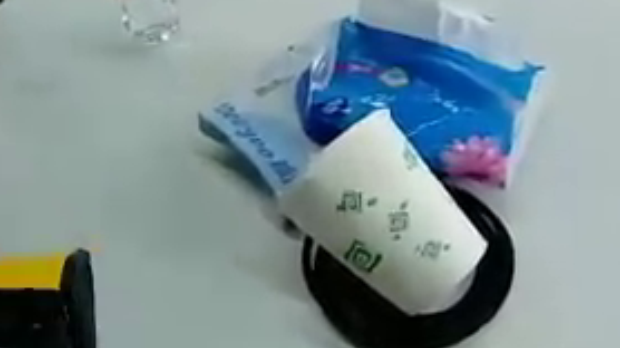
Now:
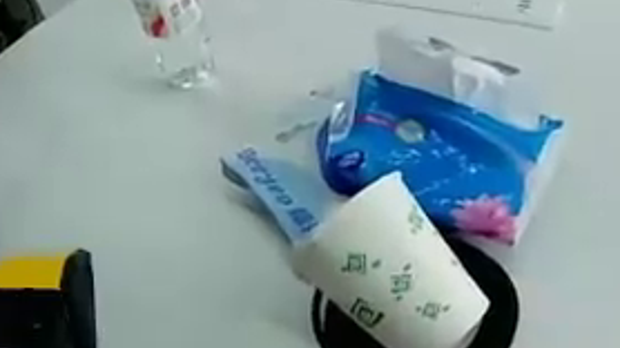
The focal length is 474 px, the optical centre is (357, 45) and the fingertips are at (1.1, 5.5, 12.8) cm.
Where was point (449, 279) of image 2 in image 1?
[447, 218]
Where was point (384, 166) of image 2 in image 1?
[370, 108]
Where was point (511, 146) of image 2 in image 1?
[499, 86]
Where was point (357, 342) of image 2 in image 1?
[350, 293]
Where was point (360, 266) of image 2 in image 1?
[355, 205]
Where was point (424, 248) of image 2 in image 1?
[420, 186]
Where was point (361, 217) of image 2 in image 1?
[354, 153]
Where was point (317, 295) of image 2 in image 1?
[308, 243]
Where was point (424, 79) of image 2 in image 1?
[408, 22]
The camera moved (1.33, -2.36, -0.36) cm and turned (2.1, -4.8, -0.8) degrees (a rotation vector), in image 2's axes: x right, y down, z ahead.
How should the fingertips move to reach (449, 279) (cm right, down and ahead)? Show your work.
Match in image 1: (447, 218)
Lens distortion: too large to triangulate
Estimated depth ≈ 19.8 cm
Right of the camera ≈ 4.2 cm
Down from the camera ≈ 10.9 cm
Offset = (right, down, depth) − fingertips = (4.2, 10.9, 19.8) − (1.1, 5.5, 12.8) = (3.1, 5.4, 7.0) cm
Between the fingers? no
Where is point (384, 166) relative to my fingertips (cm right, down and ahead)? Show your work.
Match in image 1: (370, 108)
Lens distortion: small
Corrected for the turn = (370, 108) rotated by (-2.1, 4.8, 0.8) degrees = (409, 127)
Shift in y = 127 − 166 = -39 px
Pixels from centre = 127 − 45 = 82 px
Depth = (focal length × move down − pixels from centre × move ahead) ÷ shift = (474 × (-2.36) − 82 × (-0.36)) ÷ (-39) = (-1118.64 − (-29.52)) ÷ (-39) = -1089.12 ÷ (-39) = 27.9 cm
Right of the camera ≈ 1.6 cm
Down from the camera ≈ 7.3 cm
Offset = (right, down, depth) − fingertips = (1.6, 7.3, 27.9) − (1.1, 5.5, 12.8) = (0.5, 1.8, 15.1) cm
Between the fingers? no
